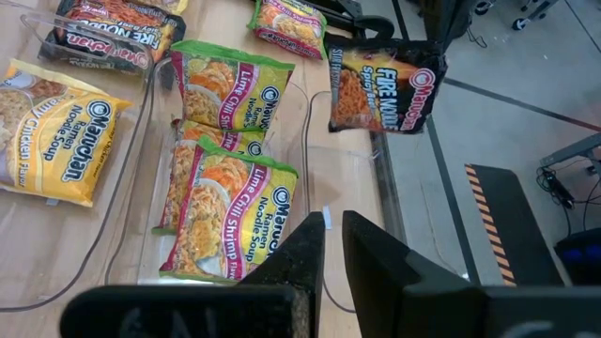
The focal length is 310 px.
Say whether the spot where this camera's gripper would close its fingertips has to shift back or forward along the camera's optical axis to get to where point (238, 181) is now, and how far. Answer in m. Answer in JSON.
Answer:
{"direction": "forward", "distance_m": 0.207}

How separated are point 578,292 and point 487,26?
3.799 metres

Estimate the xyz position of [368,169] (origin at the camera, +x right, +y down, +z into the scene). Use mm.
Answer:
(107, -2, 494)

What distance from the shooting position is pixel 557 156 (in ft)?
7.258

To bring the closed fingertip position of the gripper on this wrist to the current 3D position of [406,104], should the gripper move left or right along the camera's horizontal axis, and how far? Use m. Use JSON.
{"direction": "right", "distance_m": 0.096}

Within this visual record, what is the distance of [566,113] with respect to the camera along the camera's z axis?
109.61 inches

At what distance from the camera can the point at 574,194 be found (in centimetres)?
217.4

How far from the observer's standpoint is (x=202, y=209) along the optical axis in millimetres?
303

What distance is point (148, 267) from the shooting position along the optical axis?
318 millimetres

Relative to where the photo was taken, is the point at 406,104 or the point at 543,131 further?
the point at 543,131

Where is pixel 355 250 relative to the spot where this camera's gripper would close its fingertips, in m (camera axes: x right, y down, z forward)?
(0.004, 0.004, -0.023)

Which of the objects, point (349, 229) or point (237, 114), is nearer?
point (349, 229)

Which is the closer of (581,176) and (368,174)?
(368,174)

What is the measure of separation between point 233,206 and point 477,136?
2240 millimetres

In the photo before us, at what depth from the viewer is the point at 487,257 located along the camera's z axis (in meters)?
1.642

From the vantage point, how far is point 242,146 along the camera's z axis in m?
0.370

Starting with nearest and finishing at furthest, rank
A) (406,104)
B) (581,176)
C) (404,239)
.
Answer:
(406,104) < (404,239) < (581,176)

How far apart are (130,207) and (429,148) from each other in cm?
183.8

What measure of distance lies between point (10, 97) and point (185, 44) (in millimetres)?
186

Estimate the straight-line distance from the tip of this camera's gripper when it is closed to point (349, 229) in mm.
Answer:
17

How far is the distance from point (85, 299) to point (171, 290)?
0.010 meters

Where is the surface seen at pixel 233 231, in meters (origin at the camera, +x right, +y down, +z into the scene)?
(-0.071, 0.062, 0.311)

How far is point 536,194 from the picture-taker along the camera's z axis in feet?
6.763

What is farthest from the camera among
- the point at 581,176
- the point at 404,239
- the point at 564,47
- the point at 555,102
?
the point at 564,47

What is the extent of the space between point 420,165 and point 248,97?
1.635 m

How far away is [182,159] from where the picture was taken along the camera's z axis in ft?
1.097

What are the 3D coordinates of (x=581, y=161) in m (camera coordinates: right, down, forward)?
(2.222, -0.068, 2.395)
